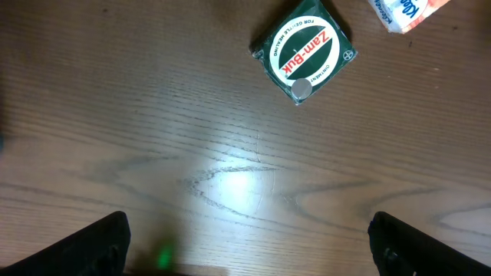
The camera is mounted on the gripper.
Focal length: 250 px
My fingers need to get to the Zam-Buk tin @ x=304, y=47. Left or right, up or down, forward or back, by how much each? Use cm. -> right by 4.6, then up by 5.0, then forward by 13.6
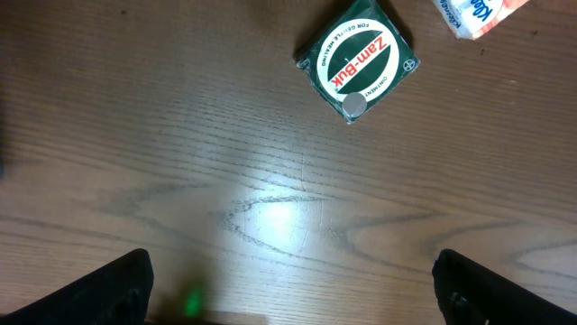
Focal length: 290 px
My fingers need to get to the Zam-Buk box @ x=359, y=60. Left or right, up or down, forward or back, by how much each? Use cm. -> right by 4.7, then up by 4.8, then forward by 13.6
